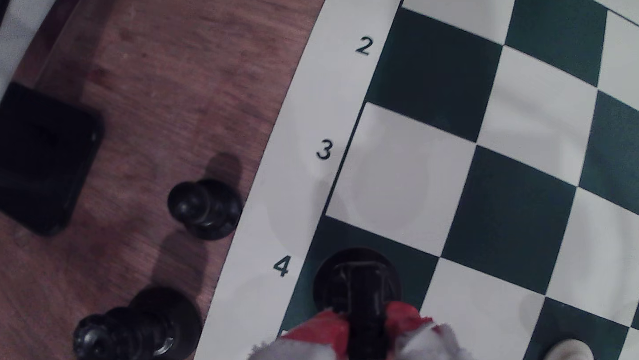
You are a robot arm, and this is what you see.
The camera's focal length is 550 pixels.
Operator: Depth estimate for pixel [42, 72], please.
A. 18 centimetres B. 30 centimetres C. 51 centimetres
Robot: A
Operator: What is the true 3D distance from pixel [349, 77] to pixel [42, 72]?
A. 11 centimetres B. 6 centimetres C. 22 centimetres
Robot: A
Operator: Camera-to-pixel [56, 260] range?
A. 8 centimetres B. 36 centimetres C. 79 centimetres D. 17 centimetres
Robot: D
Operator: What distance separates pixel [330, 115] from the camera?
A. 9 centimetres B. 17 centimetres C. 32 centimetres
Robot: B
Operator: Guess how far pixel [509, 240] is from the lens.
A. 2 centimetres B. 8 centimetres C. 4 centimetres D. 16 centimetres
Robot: D
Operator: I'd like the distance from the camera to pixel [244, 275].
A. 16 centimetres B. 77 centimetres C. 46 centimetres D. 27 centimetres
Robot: A
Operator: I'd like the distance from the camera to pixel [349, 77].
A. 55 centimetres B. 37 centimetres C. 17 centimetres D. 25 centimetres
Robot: C
